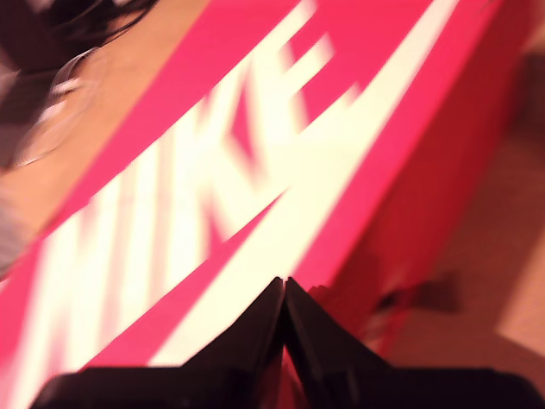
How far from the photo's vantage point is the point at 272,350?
98mm

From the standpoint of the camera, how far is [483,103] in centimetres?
18.9

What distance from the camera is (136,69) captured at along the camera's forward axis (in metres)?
0.593

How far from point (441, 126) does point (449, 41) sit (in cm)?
3.5

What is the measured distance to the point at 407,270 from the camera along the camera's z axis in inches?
7.70

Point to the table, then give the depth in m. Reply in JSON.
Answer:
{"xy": [488, 256], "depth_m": 0.219}

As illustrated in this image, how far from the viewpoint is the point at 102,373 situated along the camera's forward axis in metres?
0.057

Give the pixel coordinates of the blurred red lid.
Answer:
[213,187]

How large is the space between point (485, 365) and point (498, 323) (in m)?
0.023

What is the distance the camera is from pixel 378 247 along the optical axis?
159 millimetres

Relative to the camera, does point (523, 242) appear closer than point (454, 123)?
No

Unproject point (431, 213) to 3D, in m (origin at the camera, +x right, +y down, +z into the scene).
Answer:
(0.078, 0.004, 0.192)

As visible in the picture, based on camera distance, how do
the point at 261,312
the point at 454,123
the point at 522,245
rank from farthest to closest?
the point at 522,245
the point at 454,123
the point at 261,312

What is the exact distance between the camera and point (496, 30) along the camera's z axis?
16.8cm

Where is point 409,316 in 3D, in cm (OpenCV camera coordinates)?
(7.9, 6.5, 22.7)

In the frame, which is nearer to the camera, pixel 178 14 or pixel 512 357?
pixel 512 357

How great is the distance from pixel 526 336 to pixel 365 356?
15.7cm

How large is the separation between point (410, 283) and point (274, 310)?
127mm

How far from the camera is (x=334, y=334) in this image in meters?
0.092
